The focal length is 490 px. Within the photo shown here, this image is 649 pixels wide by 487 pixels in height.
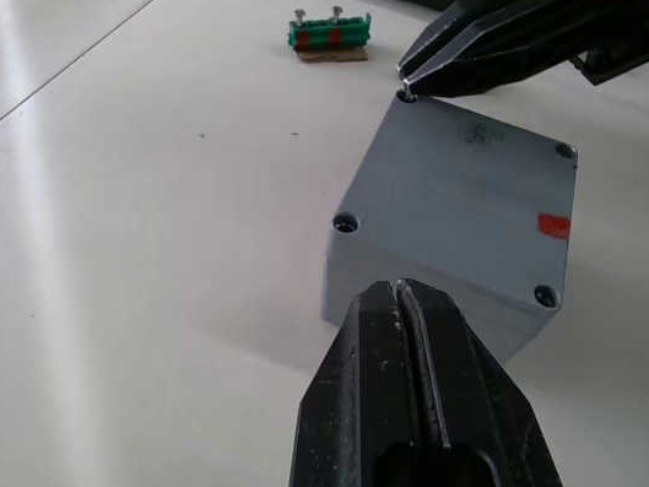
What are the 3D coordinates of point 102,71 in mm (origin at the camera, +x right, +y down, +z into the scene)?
(-121, -94, 270)

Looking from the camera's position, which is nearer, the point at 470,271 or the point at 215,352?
the point at 470,271

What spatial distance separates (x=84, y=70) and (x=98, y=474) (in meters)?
0.21

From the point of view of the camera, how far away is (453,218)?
0.15 metres

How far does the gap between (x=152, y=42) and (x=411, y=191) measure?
210 mm

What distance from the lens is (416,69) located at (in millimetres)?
178

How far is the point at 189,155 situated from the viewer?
23.9 centimetres

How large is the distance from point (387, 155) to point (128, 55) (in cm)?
19.1

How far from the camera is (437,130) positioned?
0.17 meters

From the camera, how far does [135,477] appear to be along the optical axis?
155mm

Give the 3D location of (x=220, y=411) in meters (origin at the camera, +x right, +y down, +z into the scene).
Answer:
(-0.036, 0.059, 0.169)

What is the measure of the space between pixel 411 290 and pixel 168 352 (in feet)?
0.41

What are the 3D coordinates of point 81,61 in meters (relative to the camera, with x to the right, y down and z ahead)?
(-0.134, -0.100, 0.274)

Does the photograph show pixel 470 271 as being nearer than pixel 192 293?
Yes

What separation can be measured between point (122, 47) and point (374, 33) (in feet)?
0.50

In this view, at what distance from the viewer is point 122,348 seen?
7.12 inches

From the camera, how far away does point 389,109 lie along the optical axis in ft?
0.58

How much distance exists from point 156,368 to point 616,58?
0.659 feet

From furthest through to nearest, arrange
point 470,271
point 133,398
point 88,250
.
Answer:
point 88,250, point 133,398, point 470,271

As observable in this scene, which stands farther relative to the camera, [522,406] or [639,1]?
[639,1]

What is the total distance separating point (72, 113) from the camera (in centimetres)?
25.0

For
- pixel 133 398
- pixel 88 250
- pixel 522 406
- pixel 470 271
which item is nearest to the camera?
pixel 522 406

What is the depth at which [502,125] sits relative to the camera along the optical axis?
0.572 feet
